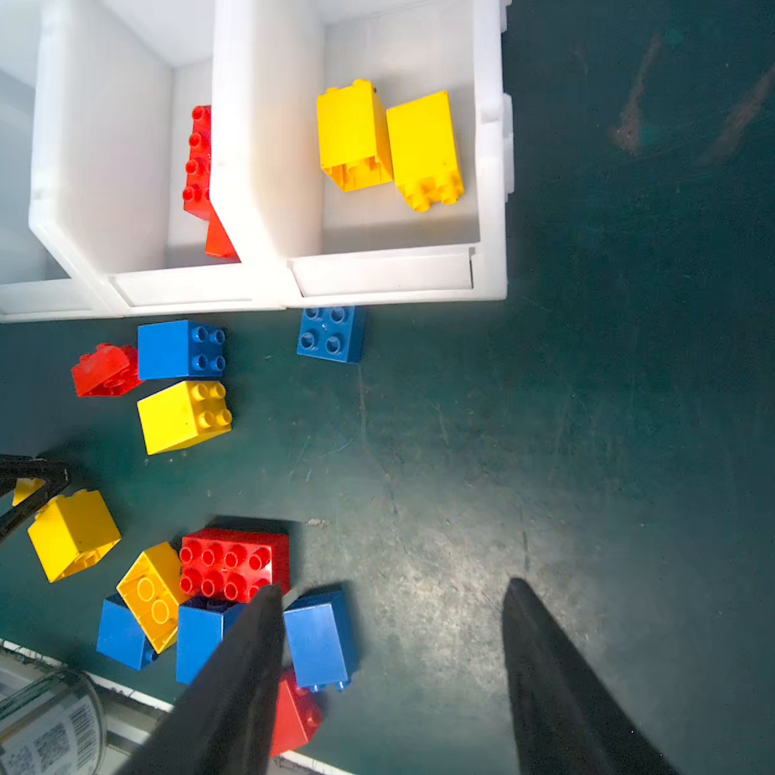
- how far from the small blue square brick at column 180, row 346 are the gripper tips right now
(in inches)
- The small blue square brick at column 180, row 346 is 8.4 inches away.
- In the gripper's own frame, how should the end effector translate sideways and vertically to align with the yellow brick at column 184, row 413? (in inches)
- The in-plane displacement from the gripper axis to the yellow brick at column 184, row 413 amounts to 4.5 inches left and 2.2 inches down.
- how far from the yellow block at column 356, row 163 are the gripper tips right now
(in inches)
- The yellow block at column 356, row 163 is 8.1 inches away.
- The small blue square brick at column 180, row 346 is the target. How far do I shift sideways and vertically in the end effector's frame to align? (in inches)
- In gripper coordinates, pointing the fingers straight at the small blue square brick at column 180, row 346 calls for a shift of 4.7 inches left and 0.9 inches down.
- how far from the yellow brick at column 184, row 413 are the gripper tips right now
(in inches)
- The yellow brick at column 184, row 413 is 7.9 inches away.
